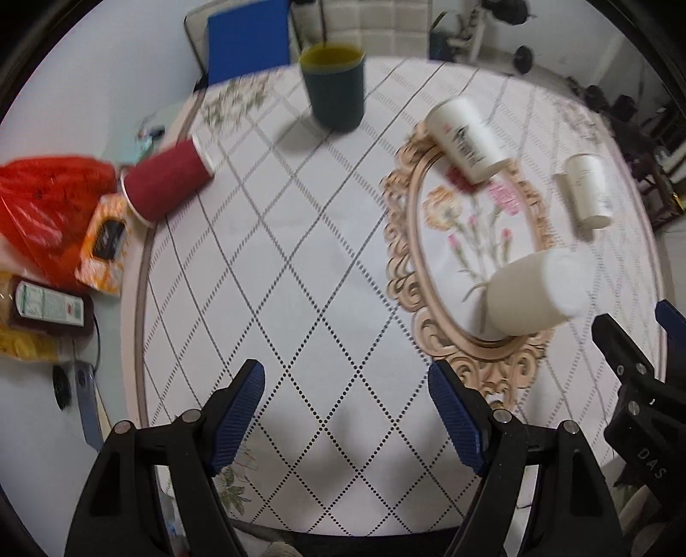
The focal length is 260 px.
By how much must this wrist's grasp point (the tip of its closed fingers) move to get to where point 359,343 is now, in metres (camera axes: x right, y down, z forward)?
(0.015, 0.017, 0.114)

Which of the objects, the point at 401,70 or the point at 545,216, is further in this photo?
the point at 401,70

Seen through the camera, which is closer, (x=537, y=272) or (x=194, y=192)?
(x=537, y=272)

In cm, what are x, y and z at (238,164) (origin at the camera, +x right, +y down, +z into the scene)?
(-14.2, -16.7, 30.0)

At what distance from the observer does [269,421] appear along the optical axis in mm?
235

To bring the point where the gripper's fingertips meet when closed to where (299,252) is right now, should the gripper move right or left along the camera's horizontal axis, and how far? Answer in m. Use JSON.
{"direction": "left", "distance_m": 0.047}

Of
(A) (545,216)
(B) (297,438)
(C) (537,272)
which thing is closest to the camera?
(C) (537,272)

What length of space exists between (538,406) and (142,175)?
1.776 feet

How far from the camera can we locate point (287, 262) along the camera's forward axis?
0.874 ft

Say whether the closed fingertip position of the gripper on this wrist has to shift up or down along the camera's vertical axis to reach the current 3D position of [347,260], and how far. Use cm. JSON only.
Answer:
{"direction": "up", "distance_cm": 6.4}

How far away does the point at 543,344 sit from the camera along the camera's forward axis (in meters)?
0.226

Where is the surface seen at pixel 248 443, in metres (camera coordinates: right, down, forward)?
(-0.104, 0.164, 0.232)

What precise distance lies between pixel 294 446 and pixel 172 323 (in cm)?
20.0

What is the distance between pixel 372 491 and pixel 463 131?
389mm

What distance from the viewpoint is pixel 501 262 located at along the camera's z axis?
247mm

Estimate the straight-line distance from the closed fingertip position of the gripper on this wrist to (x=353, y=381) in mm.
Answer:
120

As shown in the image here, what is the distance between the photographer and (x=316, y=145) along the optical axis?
0.295m

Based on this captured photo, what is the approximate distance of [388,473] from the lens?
0.705ft

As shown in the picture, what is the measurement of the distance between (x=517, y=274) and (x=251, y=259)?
260mm

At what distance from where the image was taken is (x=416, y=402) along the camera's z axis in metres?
0.229

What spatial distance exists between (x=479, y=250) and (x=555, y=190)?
0.179 metres

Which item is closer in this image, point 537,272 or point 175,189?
point 537,272

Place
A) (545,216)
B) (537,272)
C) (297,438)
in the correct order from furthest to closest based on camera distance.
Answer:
(545,216), (297,438), (537,272)

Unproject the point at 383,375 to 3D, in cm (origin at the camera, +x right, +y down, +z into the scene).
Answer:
(3.6, 8.1, 23.7)

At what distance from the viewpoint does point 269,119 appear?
31.4cm

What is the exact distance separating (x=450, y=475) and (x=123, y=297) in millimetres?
471

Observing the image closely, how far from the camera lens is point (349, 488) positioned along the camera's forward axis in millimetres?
214
